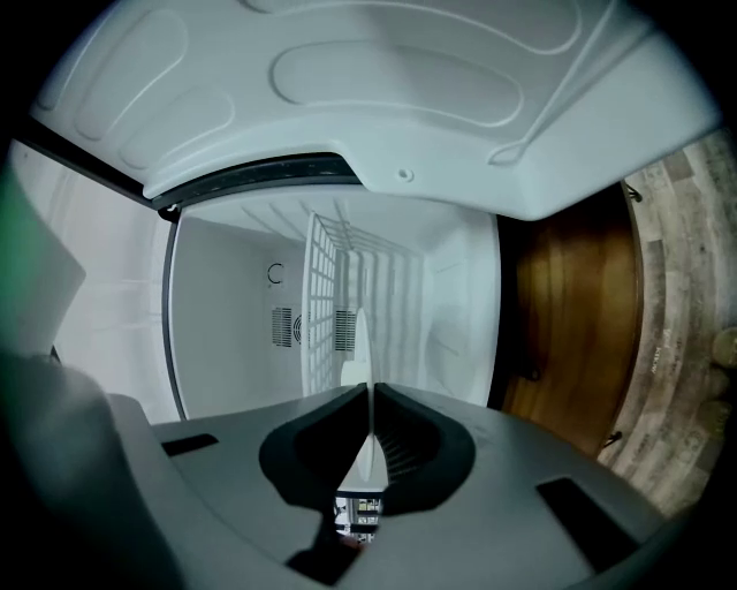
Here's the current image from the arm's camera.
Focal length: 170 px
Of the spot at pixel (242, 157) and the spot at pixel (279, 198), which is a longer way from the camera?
the spot at pixel (279, 198)
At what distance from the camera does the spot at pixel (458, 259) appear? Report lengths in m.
0.244 meters
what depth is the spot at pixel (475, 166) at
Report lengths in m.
0.093 meters
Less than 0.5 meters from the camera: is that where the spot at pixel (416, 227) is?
yes
